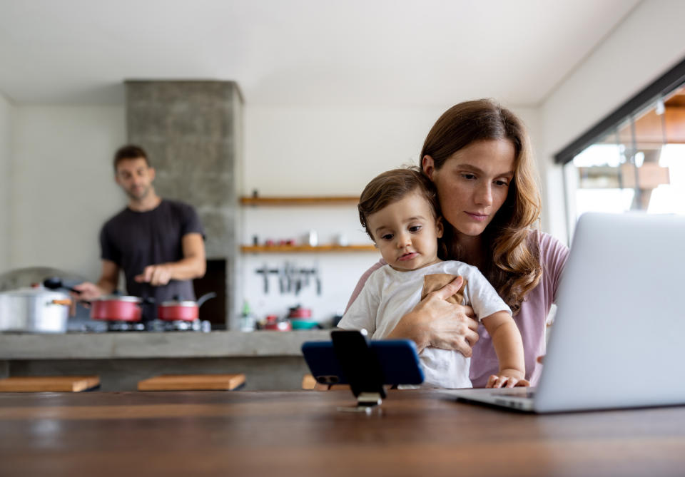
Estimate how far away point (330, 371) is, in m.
0.687
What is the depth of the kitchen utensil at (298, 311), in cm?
495.3
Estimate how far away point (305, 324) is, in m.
3.762
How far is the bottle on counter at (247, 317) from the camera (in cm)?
524.2
